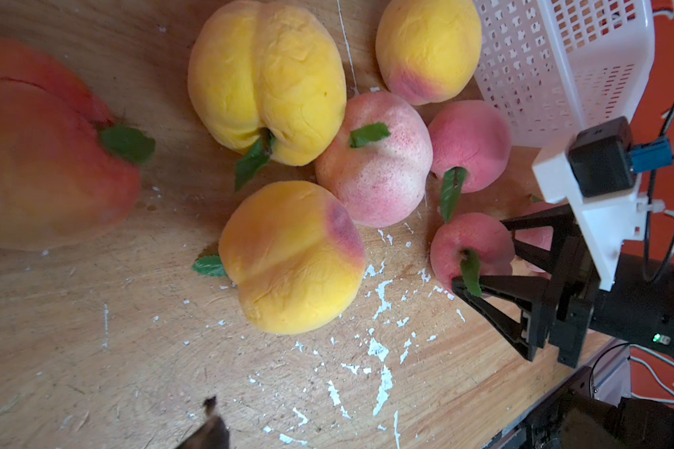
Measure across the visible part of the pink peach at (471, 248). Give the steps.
True size ≈ 7.1 cm
Endpoints: (430, 259), (511, 238)
Size in the image = √((511 − 430)² + (259 − 238)²) = 84 px
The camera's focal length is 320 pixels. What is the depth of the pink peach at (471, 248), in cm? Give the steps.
Depth = focal length × true size / size in the image = 320 × 7.1 / 84 = 27.0 cm
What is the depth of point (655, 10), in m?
0.579
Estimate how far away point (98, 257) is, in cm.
16.3
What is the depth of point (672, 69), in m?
0.572
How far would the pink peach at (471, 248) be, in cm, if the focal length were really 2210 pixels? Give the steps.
Depth = focal length × true size / size in the image = 2210 × 7.1 / 84 = 186.8 cm
